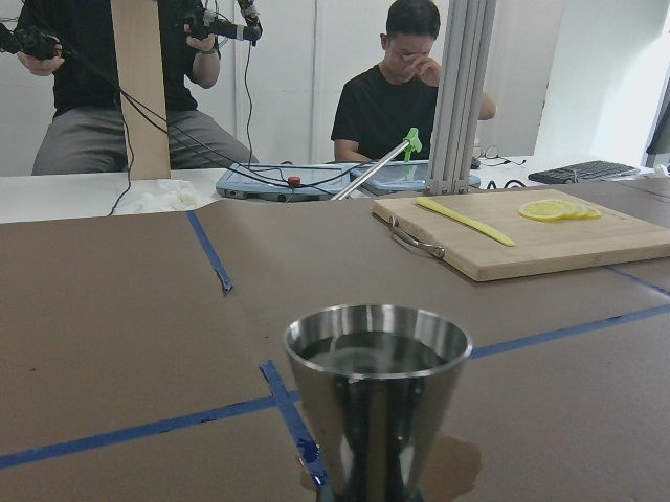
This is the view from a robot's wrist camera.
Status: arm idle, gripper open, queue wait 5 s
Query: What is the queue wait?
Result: 5 s
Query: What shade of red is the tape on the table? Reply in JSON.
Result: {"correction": "The tape is blue, not red."}
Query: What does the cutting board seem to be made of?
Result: Light-coloured wood
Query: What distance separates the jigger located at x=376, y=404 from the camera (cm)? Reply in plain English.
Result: Roughly 10.8 cm.
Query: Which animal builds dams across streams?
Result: Beavers build dams across streams.
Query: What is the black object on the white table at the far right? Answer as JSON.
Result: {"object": "keyboard"}
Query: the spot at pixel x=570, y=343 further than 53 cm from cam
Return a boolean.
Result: False
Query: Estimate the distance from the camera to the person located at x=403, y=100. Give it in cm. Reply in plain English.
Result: I'd estimate 181.9 cm.
